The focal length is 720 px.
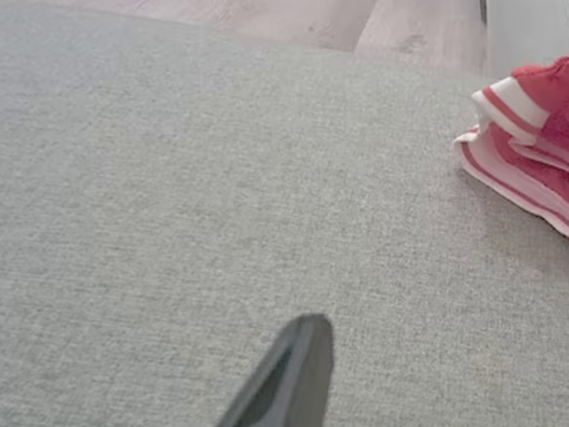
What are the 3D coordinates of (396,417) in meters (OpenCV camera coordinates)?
(0.031, 0.058, 0.201)

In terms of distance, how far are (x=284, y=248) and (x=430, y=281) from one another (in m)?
0.05

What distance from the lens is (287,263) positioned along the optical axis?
0.26 metres

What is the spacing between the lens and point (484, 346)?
22.4 cm

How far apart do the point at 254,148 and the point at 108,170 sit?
0.193ft

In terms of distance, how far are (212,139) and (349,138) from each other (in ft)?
0.20

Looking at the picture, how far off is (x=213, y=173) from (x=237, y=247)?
2.01 inches

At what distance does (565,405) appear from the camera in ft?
0.67

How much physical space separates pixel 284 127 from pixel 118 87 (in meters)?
0.09

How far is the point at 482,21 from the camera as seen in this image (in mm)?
1827

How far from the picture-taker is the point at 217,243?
0.27m

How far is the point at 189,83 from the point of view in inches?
15.33

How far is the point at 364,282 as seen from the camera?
0.25 meters

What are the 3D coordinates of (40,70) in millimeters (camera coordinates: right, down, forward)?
(-115, -69, 396)

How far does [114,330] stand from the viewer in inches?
9.08

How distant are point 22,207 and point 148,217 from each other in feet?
0.14

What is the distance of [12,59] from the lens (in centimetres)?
40.6

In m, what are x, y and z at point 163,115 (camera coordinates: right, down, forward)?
(-0.052, -0.043, 0.351)
